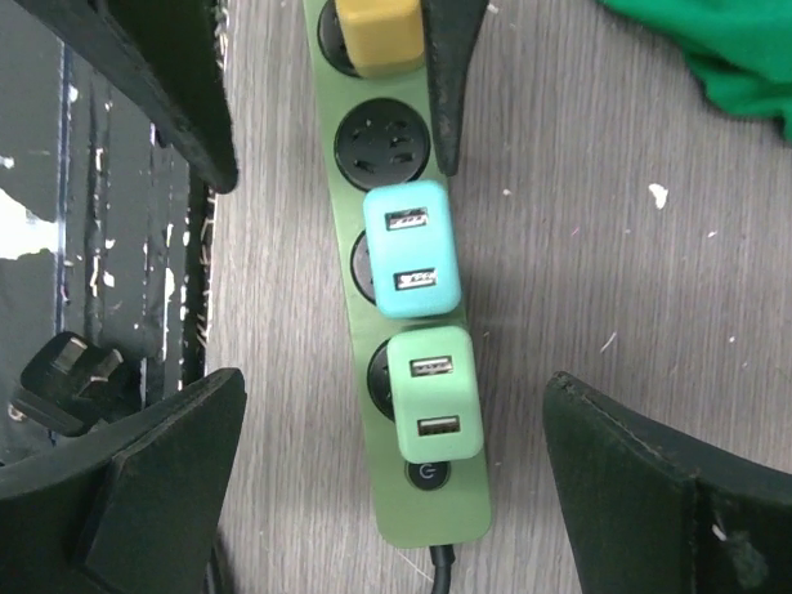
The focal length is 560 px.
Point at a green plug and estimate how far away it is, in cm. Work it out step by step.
Position in the image: (435, 393)
Edges: (426, 329), (443, 461)
Size in the image = √((443 - 426)² + (461 - 329)²) = 133 px
Physical size ≈ 4.0 cm
Depth = focal length × physical size / size in the image = 560 × 4.0 / 133 = 16.8 cm
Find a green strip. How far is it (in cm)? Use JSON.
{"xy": [448, 509], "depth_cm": 21.4}
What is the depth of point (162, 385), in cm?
25.2
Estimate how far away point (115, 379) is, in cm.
23.5
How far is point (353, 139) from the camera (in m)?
0.211
